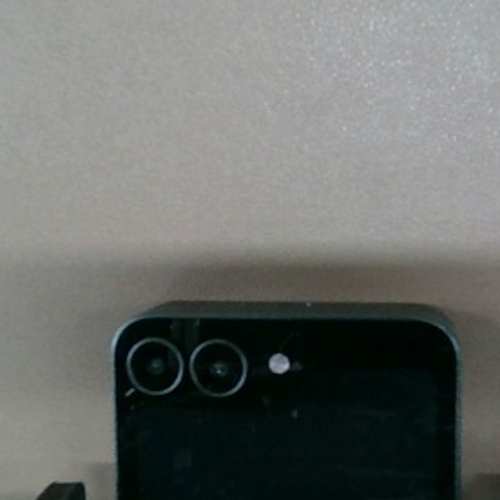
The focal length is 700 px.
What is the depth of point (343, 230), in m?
0.151
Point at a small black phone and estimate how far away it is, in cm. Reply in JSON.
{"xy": [287, 432], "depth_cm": 13.8}
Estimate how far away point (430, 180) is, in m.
0.148
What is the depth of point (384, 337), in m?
0.136
